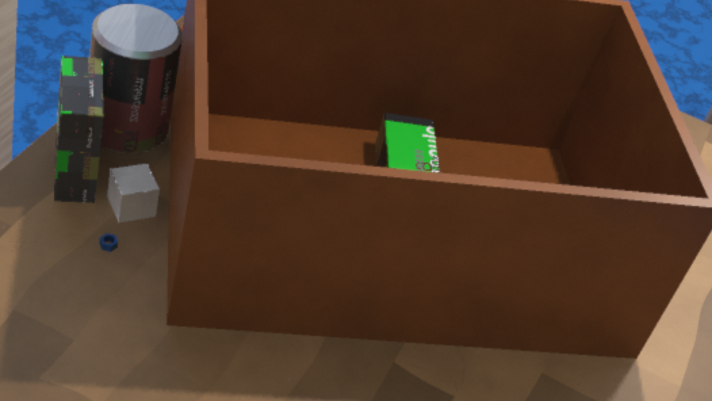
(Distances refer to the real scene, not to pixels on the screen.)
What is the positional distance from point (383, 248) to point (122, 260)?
21.6 cm

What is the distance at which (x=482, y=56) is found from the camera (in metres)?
1.076

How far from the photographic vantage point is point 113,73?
3.187 feet

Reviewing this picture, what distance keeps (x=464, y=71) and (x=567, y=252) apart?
25.4cm

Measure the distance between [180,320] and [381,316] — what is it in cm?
15.2

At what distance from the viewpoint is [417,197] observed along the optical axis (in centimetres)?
83.7

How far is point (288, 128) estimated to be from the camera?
3.607ft

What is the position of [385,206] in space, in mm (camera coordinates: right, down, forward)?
(20, 4, 840)

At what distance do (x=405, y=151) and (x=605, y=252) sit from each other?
0.225m

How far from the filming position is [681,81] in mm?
2680

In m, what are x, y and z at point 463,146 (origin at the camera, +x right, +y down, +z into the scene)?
(0.101, -0.050, 1.135)

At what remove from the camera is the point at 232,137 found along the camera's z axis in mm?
1073

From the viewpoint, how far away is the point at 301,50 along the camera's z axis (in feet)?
3.448

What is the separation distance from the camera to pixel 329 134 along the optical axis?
1105mm

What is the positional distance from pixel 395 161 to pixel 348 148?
7.3cm

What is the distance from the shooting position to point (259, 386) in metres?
0.882

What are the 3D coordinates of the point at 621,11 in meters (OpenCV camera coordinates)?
(0.229, -0.163, 1.051)

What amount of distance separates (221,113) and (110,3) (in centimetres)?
143.7
